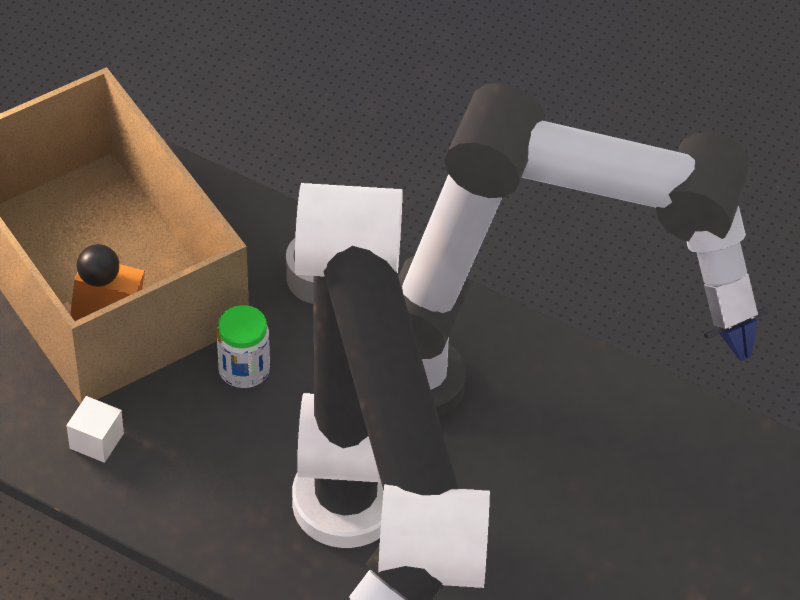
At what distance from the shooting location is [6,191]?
12.056 ft

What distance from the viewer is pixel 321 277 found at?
2.994 meters

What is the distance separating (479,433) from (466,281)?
0.218m

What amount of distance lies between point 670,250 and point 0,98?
1.243 m

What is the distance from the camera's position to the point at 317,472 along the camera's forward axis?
3.239 m

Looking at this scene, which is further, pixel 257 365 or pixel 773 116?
pixel 773 116

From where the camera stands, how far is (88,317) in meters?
3.352

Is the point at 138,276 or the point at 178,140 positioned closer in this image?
the point at 138,276

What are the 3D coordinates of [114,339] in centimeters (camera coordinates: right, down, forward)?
(-37.4, 5.2, 340.8)

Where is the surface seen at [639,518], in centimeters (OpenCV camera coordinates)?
(31.1, 28.4, 338.1)

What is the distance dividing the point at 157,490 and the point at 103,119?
0.592 meters

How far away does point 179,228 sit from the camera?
362.2 centimetres

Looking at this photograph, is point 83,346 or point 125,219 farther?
point 125,219

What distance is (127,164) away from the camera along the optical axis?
3706 mm

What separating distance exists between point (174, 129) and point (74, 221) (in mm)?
1041

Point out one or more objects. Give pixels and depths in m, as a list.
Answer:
- ball (98, 265): 3.422 m
- block (95, 429): 3.386 m

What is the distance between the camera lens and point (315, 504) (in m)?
3.342

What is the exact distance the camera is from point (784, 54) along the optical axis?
4.835 m
